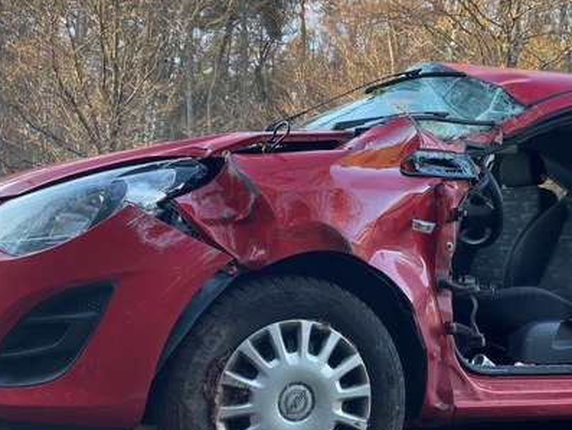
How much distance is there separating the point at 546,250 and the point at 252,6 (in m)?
18.1

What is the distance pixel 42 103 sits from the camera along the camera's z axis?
1013cm

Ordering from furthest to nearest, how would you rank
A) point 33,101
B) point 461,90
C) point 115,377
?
1. point 33,101
2. point 461,90
3. point 115,377

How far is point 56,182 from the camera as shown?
7.58ft

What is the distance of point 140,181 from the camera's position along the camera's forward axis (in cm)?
223

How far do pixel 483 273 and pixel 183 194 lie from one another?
2098mm

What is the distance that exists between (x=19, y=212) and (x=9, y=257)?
18 cm

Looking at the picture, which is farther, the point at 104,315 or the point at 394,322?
the point at 394,322

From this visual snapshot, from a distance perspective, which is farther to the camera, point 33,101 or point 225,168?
point 33,101

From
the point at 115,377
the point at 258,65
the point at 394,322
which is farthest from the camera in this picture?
the point at 258,65

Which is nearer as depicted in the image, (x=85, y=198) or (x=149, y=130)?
(x=85, y=198)

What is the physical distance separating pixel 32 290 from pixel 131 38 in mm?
7871

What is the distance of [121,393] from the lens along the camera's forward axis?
6.82ft

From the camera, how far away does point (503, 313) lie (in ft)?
10.2

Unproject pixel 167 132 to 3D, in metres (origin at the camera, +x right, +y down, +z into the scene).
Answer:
(-1.66, -1.17, 12.15)

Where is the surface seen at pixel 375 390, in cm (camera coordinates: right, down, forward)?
(24, 48, 227)

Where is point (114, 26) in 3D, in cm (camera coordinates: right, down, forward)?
(-182, -201, 922)

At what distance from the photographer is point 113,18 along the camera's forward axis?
9241 millimetres

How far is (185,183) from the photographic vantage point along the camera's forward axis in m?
2.23

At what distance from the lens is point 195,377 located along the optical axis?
212cm

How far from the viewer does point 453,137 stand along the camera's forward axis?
108 inches

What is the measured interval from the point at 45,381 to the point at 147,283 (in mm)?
340

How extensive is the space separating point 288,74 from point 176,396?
1673 cm
